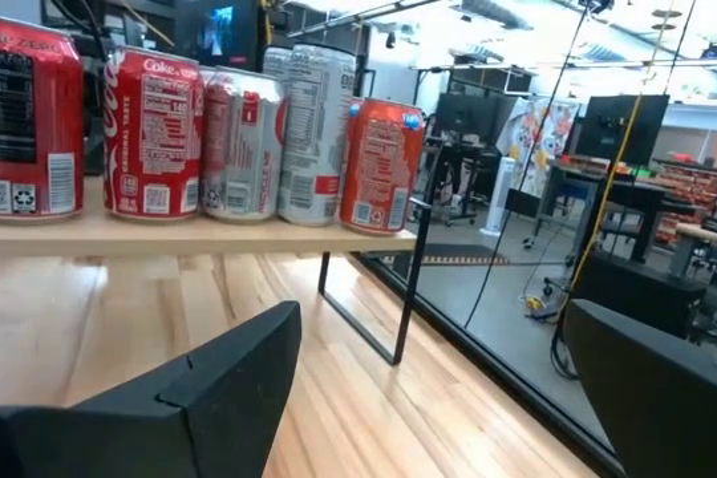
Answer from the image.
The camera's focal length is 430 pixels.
(1) Suppose something hits the red can located at (152,79) on the side next to the silver can located at (278,53). Does the red can located at (152,79) move left or right in the image? Format: JSON
Solution: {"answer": "left"}
(2) To shift a digital zoom from framing the red can located at (152,79) to framing the silver can located at (278,53), which horizontal direction must the view pan in the image, right or left? Format: JSON
Solution: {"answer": "right"}
